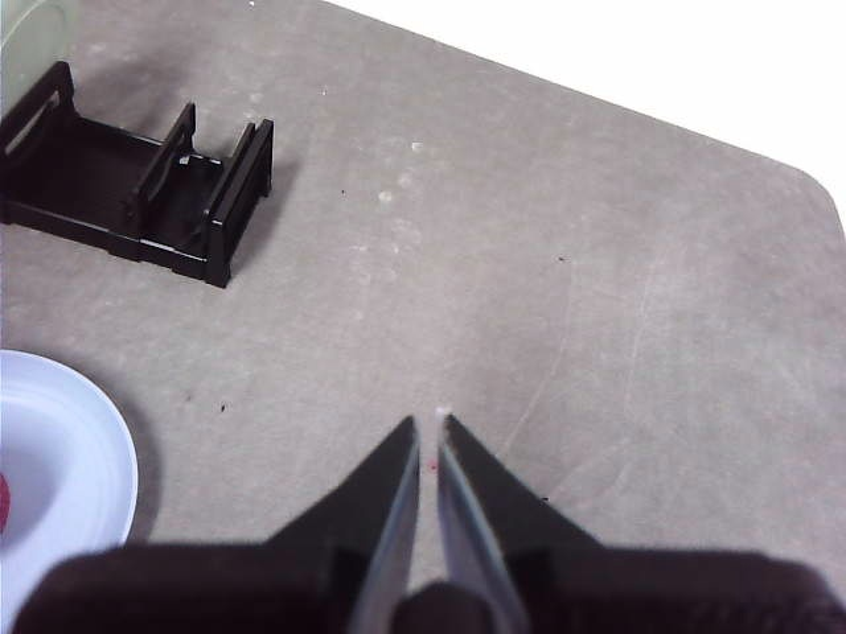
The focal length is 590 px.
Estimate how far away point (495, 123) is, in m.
0.684
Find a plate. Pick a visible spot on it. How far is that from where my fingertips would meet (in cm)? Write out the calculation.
Where the fingertips would meet: at (432, 430), depth ≈ 13.4 cm
Plate: at (69, 465), depth ≈ 38.5 cm
Forward = object depth − fingertip depth = 38.5 − 13.4 = 25.1 cm
Right of the fingertips ≈ -23.4 cm
Down from the fingertips ≈ 7.1 cm
Total distance = √(forward² + right² + down²) = √(25.1² + (-23.4)² + 7.1²) = 35.0 cm
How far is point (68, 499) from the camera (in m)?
0.374
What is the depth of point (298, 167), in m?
0.569
